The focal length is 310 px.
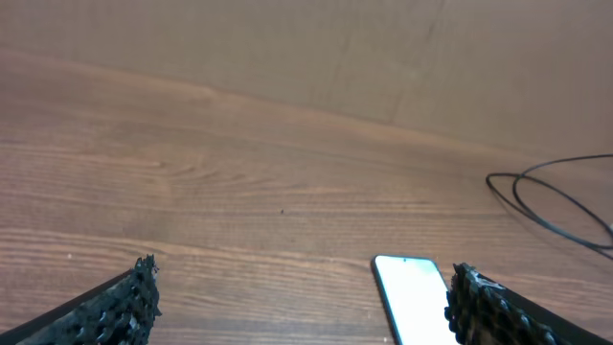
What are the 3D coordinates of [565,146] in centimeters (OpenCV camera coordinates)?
(64.3, -6.7, 76.7)

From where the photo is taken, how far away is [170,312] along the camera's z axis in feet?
0.788

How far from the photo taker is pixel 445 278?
34.5 cm

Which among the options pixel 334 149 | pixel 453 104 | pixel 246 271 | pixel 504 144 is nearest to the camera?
pixel 246 271

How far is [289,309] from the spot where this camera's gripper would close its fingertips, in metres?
0.193

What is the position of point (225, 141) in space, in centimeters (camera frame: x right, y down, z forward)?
(-11.9, -4.6, 45.3)

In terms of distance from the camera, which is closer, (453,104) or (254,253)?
(254,253)

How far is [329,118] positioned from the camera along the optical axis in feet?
2.018

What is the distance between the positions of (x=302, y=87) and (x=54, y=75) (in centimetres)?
40.7

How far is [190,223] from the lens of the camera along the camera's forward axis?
0.315 metres

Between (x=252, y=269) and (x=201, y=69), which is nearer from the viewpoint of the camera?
(x=252, y=269)

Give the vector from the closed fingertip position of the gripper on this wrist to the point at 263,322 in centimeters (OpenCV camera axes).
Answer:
(-3.5, 8.8, 15.7)

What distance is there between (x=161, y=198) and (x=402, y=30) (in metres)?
0.501

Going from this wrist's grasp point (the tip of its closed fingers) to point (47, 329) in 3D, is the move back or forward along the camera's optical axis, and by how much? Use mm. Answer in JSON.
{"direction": "back", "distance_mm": 36}

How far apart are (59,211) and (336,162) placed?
1.129ft

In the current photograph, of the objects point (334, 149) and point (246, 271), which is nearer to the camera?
point (246, 271)

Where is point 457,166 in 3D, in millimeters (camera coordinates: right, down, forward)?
(285, -13, 590)

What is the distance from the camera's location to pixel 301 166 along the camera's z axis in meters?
0.453

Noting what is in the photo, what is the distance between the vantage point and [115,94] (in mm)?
480

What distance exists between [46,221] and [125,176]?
0.086m

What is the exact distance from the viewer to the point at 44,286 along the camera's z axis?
0.761 ft

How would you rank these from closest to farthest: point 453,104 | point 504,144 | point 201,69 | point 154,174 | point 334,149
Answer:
1. point 154,174
2. point 334,149
3. point 201,69
4. point 453,104
5. point 504,144

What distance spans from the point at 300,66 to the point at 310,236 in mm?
364

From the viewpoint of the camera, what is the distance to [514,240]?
441 mm

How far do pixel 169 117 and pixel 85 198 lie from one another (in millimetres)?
195

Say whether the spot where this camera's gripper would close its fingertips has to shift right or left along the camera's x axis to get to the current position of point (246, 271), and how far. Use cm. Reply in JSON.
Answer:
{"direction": "left", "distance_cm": 5.5}

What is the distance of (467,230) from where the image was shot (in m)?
0.430
